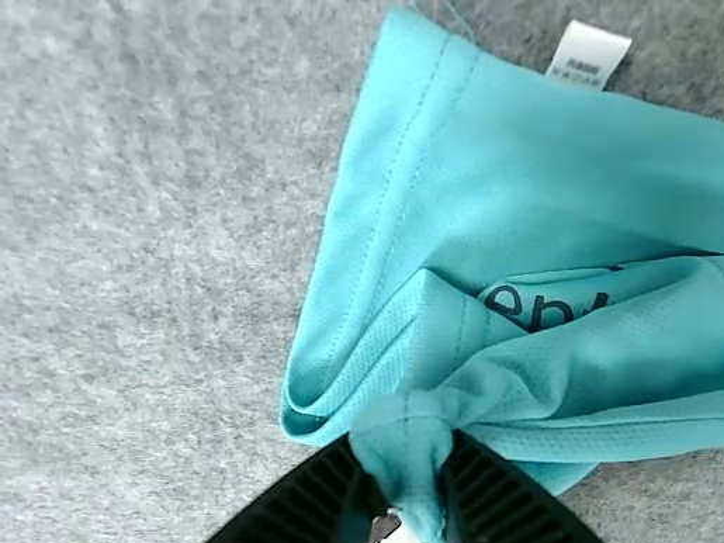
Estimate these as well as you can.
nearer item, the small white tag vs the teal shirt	the small white tag
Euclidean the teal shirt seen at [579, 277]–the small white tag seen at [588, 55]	6 centimetres
